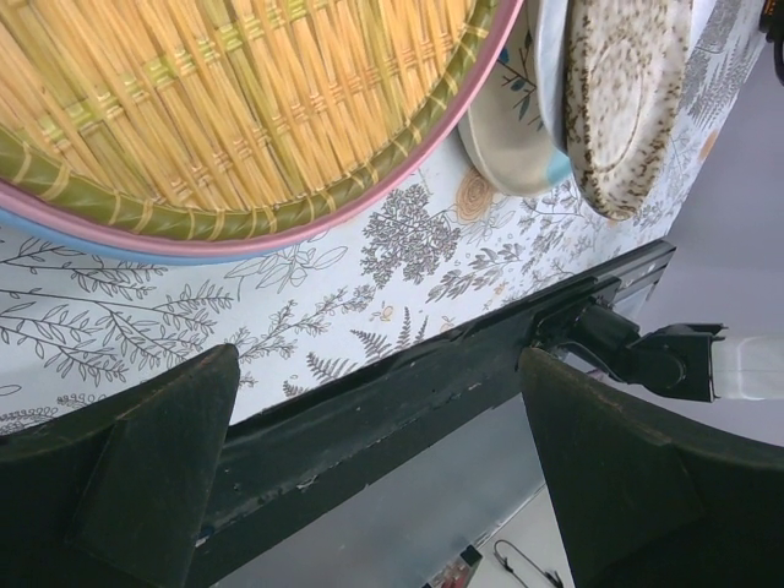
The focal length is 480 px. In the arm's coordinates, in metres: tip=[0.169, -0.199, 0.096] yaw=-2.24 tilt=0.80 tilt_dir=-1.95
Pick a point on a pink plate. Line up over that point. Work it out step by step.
Pink plate: at (254, 248)
Where the gripper would land: (240, 253)
Gap right in the picture ~ -0.010 m (as if seen from straight overhead; perspective puts the point's pixel right of the landing spot)
Gap up in the picture ~ 0.022 m
Picture right, in the arm's axes = (cos(yaw), sin(yaw)) = (cos(-2.24), sin(-2.24)) = (-0.620, -0.784)
Picture up, in the arm's axes = (-sin(yaw), cos(yaw)) = (0.784, -0.620)
Move = gap right * picture right + gap up * picture up = -0.010 * (-0.620, -0.784) + 0.022 * (0.784, -0.620) = (0.023, -0.006) m
New position = tip + move = (0.169, -0.199) + (0.023, -0.006) = (0.192, -0.205) m
Length of the move = sqrt(0.023**2 + (-0.006)**2) = 0.024 m
Lined up already (within 0.02 m)? 0.024 >= 0.02, so no
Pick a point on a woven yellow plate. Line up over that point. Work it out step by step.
Woven yellow plate: at (175, 119)
Where the gripper would land: (240, 253)
Gap right in the picture ~ -0.021 m
Gap up in the picture ~ 0.064 m
Picture right, in the arm's axes = (cos(yaw), sin(yaw)) = (cos(-2.24), sin(-2.24)) = (-0.620, -0.784)
Picture up, in the arm's axes = (-sin(yaw), cos(yaw)) = (0.784, -0.620)
Move = gap right * picture right + gap up * picture up = -0.021 * (-0.620, -0.784) + 0.064 * (0.784, -0.620) = (0.063, -0.023) m
New position = tip + move = (0.169, -0.199) + (0.063, -0.023) = (0.232, -0.222) m
Length of the move = sqrt(0.063**2 + (-0.023)**2) = 0.067 m
Lined up already (within 0.02 m)? 0.067 >= 0.02, so no
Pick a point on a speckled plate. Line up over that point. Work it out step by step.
Speckled plate: at (627, 52)
Where the gripper would land: (240, 253)
Gap right in the picture ~ 0.203 m
Gap up in the picture ~ 0.055 m
Picture right, in the arm's axes = (cos(yaw), sin(yaw)) = (cos(-2.24), sin(-2.24)) = (-0.620, -0.784)
Picture up, in the arm's axes = (-sin(yaw), cos(yaw)) = (0.784, -0.620)
Move = gap right * picture right + gap up * picture up = 0.203 * (-0.620, -0.784) + 0.055 * (0.784, -0.620) = (-0.083, -0.193) m
New position = tip + move = (0.169, -0.199) + (-0.083, -0.193) = (0.086, -0.392) m
Length of the move = sqrt((-0.083)**2 + (-0.193)**2) = 0.210 m
Lined up already (within 0.02 m)? 0.210 >= 0.02, so no
